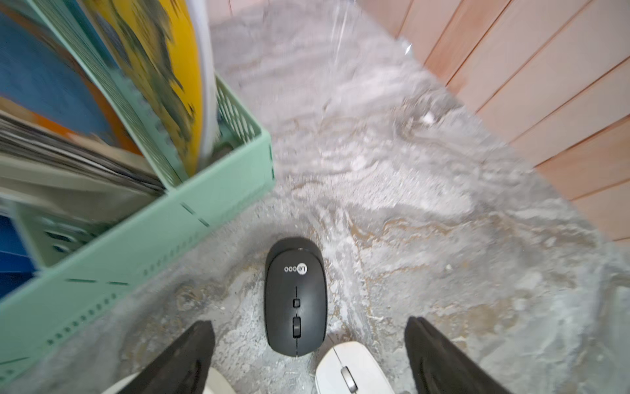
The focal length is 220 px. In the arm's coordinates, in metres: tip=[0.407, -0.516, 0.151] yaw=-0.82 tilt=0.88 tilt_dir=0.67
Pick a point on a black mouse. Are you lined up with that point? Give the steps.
Black mouse: at (296, 296)
Where the gripper would land if lowered vertically: (298, 314)
Error right in the image ≈ -0.002 m
Error up in the image ≈ 0.013 m
Image right, in the arm's axes = (cos(yaw), sin(yaw)) = (cos(-0.82), sin(-0.82)) = (0.682, -0.731)
Image up, in the arm's axes = (-sin(yaw), cos(yaw)) = (0.731, 0.682)
Move = error right × image right + error up × image up = -0.002 × (0.682, -0.731) + 0.013 × (0.731, 0.682) = (0.008, 0.010) m
Target = tip + move = (0.407, -0.516) + (0.008, 0.010) = (0.415, -0.506) m
Distance to move = √(0.008² + 0.010²) = 0.013 m
Lined up (within 0.02 m)? 0.013 < 0.02, so yes
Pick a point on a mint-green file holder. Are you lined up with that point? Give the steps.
Mint-green file holder: at (143, 245)
Where the gripper would land if lowered vertically: (298, 314)
Error right in the image ≈ -0.116 m
Error up in the image ≈ 0.046 m
Image right, in the arm's axes = (cos(yaw), sin(yaw)) = (cos(-0.82), sin(-0.82)) = (0.682, -0.731)
Image up, in the arm's axes = (-sin(yaw), cos(yaw)) = (0.731, 0.682)
Move = error right × image right + error up × image up = -0.116 × (0.682, -0.731) + 0.046 × (0.731, 0.682) = (-0.045, 0.116) m
Target = tip + move = (0.407, -0.516) + (-0.045, 0.116) = (0.362, -0.400) m
Distance to move = √((-0.045)² + 0.116²) = 0.124 m
Lined up (within 0.02 m)? 0.124 ≥ 0.02, so no
